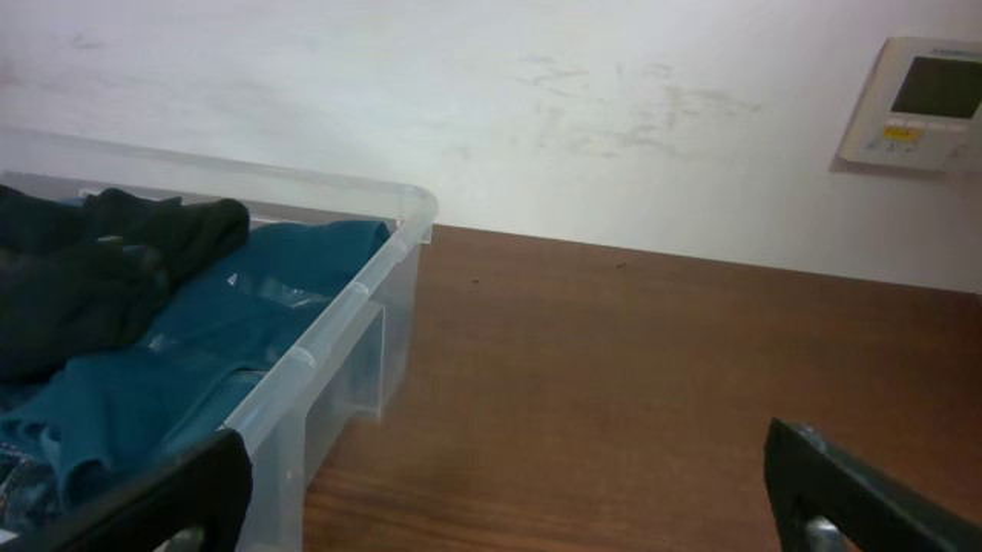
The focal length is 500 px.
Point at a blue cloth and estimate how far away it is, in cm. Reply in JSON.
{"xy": [138, 399], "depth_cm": 20.5}
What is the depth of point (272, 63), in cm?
57.3
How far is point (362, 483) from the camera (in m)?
0.293
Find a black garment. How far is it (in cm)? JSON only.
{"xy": [97, 258], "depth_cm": 24.6}
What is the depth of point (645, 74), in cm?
54.0
